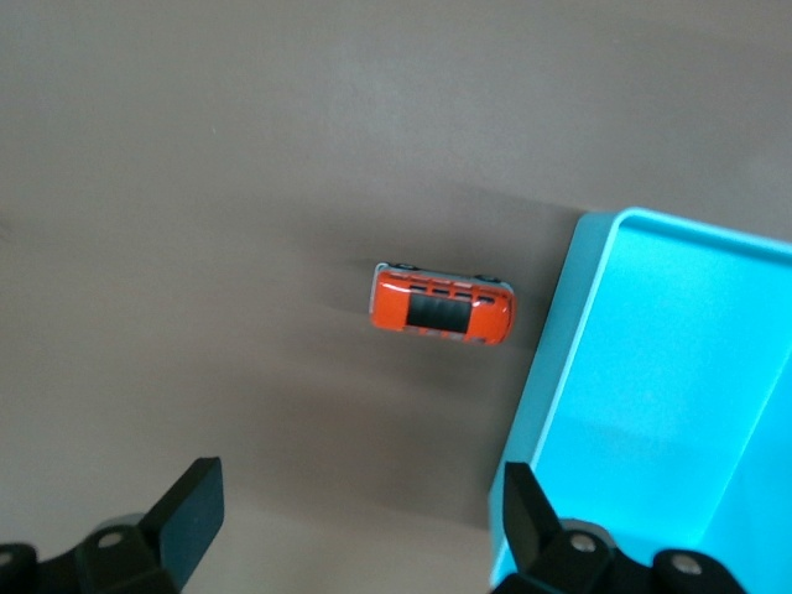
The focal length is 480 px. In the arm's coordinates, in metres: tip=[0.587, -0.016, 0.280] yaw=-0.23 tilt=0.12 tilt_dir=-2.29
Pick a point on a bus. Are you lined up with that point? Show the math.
Bus: pixel (443, 307)
Where the gripper would land: (398, 313)
Gap right in the picture ≈ 0.035 m
Gap up in the picture ≈ 0.005 m
Picture right, in the arm's axes = (cos(yaw), sin(yaw)) = (cos(-0.23), sin(-0.23)) = (0.974, -0.228)
Picture up, in the arm's axes = (-sin(yaw), cos(yaw)) = (0.228, 0.974)
Move = gap right × picture right + gap up × picture up = 0.035 × (0.974, -0.228) + 0.005 × (0.228, 0.974) = (0.035, -0.003) m
New position = tip + move = (0.587, -0.016) + (0.035, -0.003) = (0.622, -0.019) m
Length of the move = √(0.035² + (-0.003)²) = 0.035 m
Lined up (within 0.02 m)? 0.035 ≥ 0.02, so no
